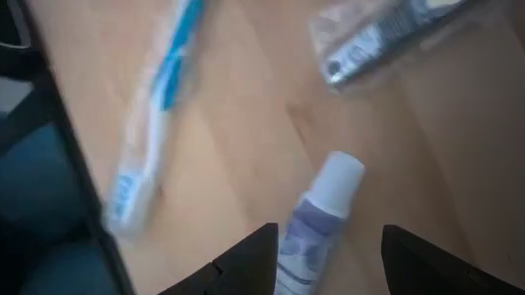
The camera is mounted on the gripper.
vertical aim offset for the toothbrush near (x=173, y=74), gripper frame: up 5 centimetres
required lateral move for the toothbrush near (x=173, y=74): left
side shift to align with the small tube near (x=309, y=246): left 1 centimetre
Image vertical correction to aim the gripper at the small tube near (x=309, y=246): down
